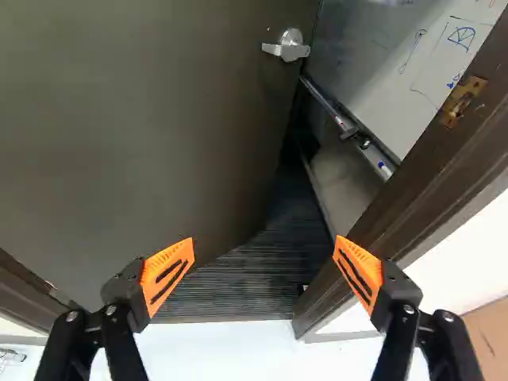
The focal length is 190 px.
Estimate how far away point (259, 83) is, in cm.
63.1
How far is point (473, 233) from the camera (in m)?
0.33
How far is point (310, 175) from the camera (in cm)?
182.0
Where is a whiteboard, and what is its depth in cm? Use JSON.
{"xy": [429, 63], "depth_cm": 63.2}
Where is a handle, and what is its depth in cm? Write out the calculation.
Pixel: (287, 47)
Endpoints: (280, 38), (293, 61)
Apparent span = sqrt((293 - 280)^2 + (61 - 38)^2) = 26 px
True span: about 7.8 cm
Distance = focal length * true span / apparent span = 190 * 7.8 / 26 = 57.0 cm
